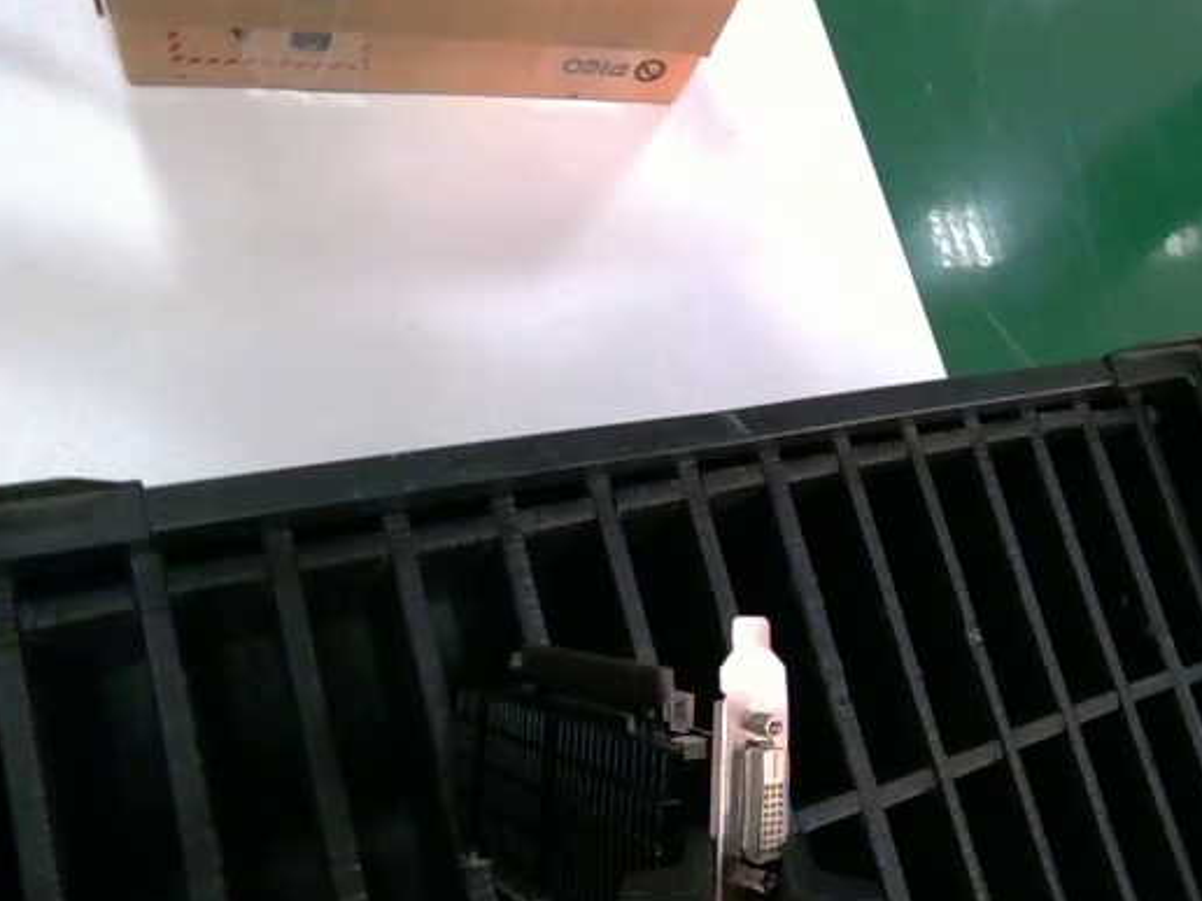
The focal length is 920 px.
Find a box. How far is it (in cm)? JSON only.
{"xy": [620, 29], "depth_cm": 49.0}
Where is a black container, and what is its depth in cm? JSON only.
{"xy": [1065, 727], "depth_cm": 41.6}
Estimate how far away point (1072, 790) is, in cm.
41.5
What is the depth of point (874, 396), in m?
0.395
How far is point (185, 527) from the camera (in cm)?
27.3
